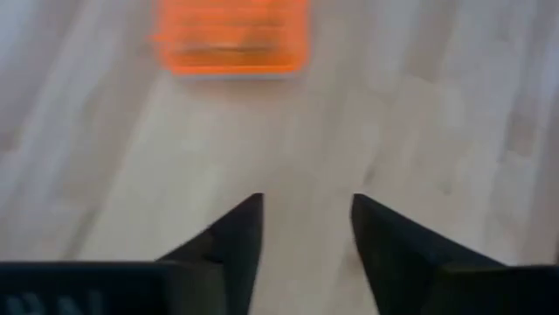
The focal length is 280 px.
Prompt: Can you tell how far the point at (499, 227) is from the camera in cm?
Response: 31

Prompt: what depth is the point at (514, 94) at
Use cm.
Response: 33

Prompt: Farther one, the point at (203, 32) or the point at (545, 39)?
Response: point at (545, 39)

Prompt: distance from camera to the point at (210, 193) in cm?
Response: 27

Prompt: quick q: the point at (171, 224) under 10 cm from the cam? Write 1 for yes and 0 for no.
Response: 0

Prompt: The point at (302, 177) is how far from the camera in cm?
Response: 29

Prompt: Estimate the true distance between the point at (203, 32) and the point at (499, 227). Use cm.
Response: 37

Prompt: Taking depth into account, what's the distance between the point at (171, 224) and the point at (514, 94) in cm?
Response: 40

